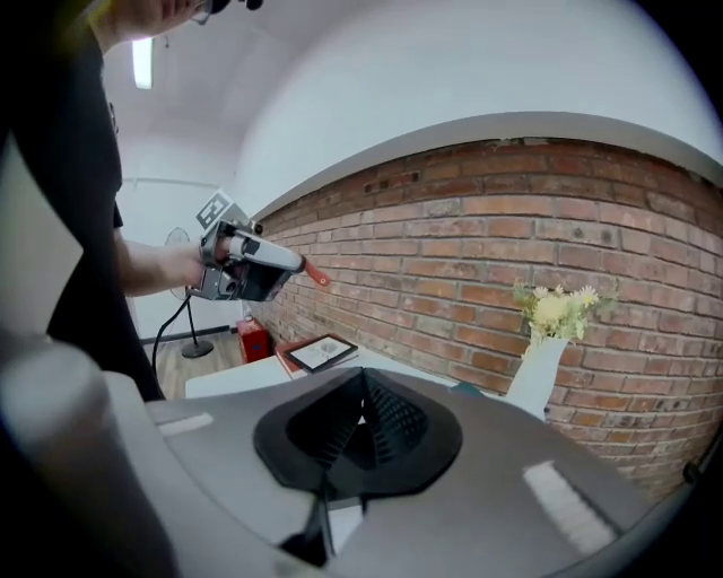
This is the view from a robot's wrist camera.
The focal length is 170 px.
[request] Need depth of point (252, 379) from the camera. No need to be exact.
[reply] Somewhere near 0.41 m.
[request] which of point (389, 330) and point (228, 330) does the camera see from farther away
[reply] My answer is point (228, 330).
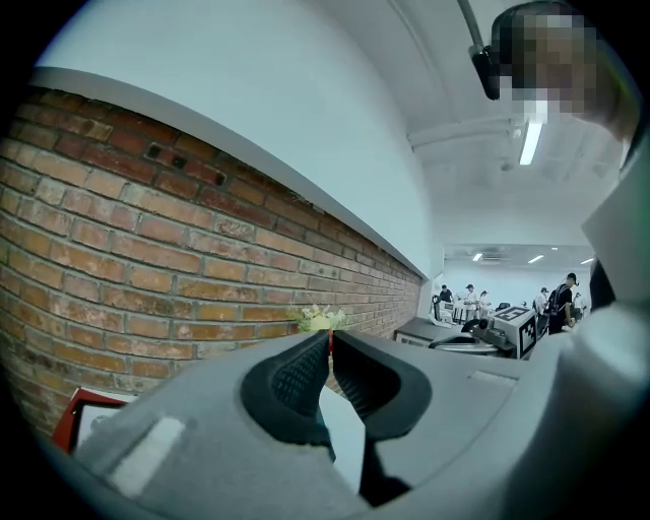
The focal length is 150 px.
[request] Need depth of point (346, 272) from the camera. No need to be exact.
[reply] Somewhere near 0.78 m.
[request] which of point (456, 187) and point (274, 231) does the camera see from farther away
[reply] My answer is point (456, 187).
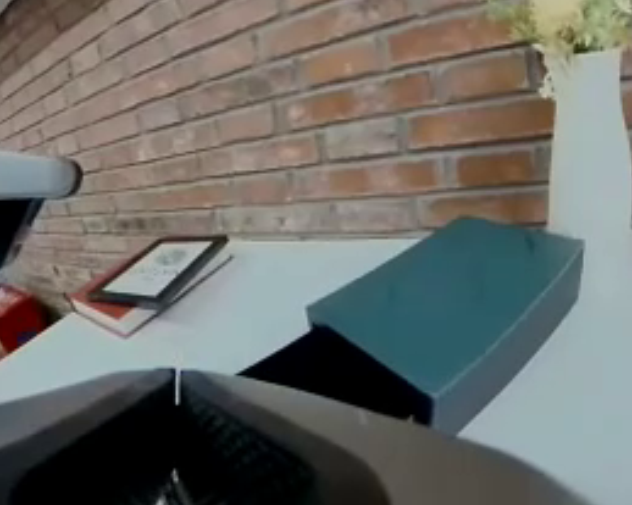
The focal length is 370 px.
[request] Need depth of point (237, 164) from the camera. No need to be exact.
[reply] Somewhere near 0.65 m.
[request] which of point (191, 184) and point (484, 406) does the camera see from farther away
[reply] My answer is point (191, 184).
